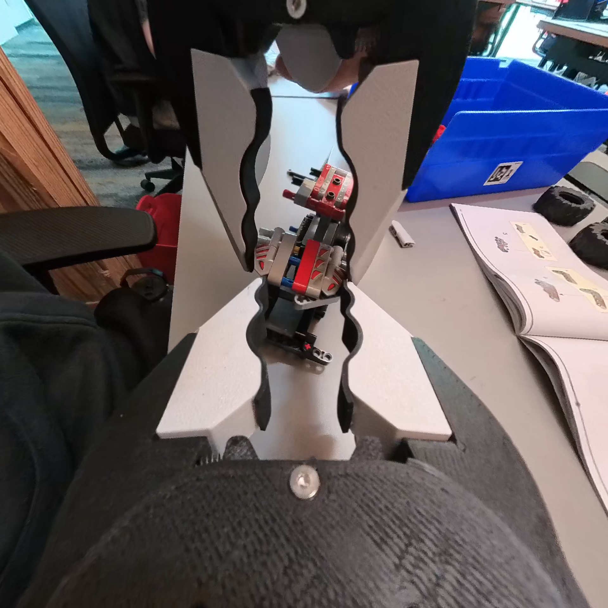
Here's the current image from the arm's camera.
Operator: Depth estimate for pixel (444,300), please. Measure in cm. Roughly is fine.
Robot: 24
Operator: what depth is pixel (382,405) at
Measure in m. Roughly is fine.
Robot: 0.07
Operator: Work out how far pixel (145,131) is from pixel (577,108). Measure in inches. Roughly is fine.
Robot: 45
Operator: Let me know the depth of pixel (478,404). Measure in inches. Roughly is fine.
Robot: 3
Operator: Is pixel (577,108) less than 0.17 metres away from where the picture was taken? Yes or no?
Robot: no
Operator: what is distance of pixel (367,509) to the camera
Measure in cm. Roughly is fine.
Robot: 5
